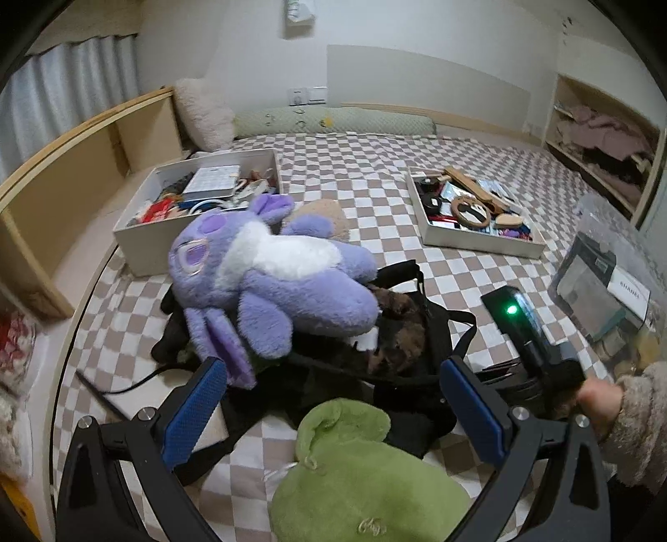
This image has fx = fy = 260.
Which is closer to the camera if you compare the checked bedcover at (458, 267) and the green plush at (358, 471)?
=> The green plush.
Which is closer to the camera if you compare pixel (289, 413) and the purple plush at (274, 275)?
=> The purple plush at (274, 275).
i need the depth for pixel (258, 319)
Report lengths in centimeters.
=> 20.3 cm.
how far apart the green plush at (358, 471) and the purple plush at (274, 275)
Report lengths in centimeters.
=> 17.2 cm.
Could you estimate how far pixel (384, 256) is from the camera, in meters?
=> 0.452 m.
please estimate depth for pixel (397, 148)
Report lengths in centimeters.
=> 81.9 cm.
